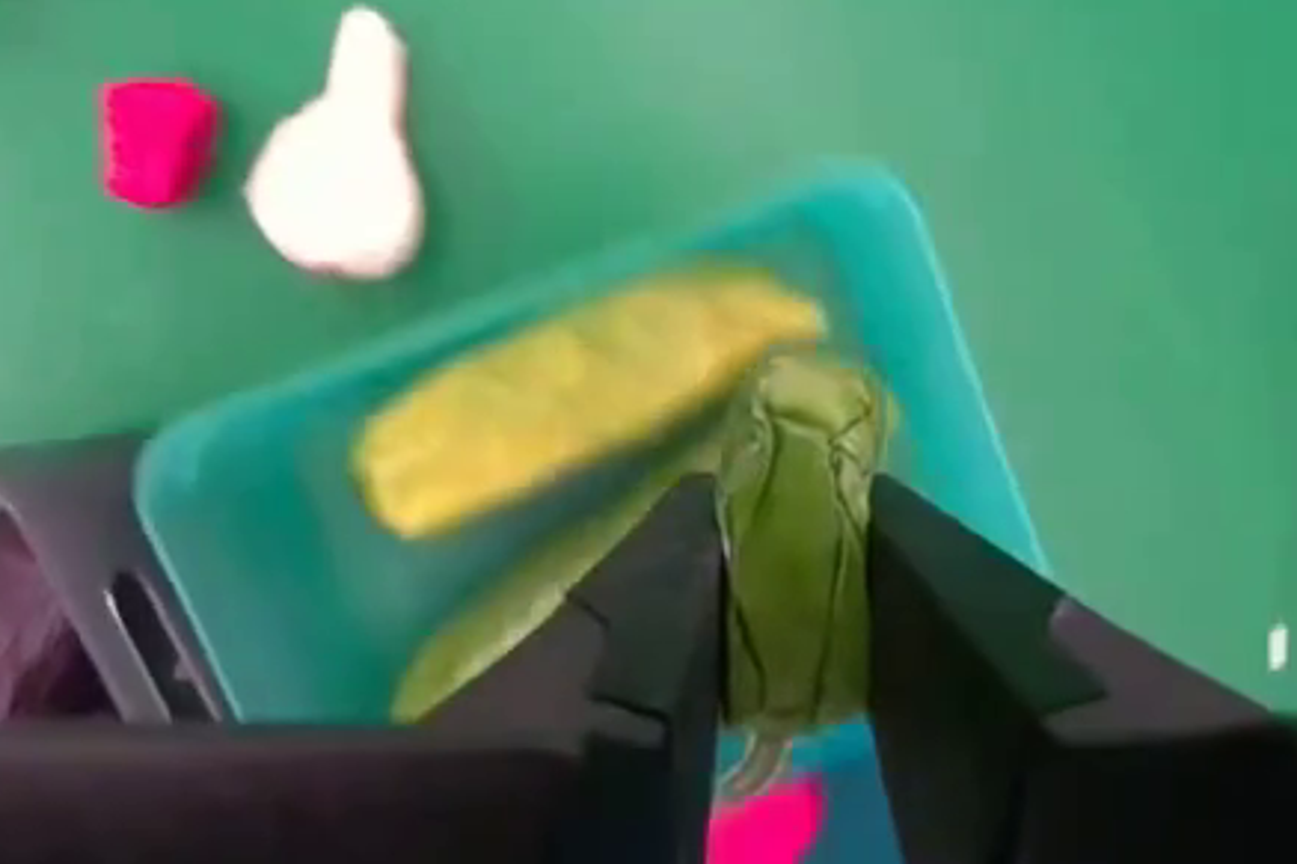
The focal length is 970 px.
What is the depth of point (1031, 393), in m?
0.288
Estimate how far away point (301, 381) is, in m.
0.278
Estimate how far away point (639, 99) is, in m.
0.273
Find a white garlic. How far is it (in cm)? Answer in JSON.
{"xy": [330, 176], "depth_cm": 23.1}
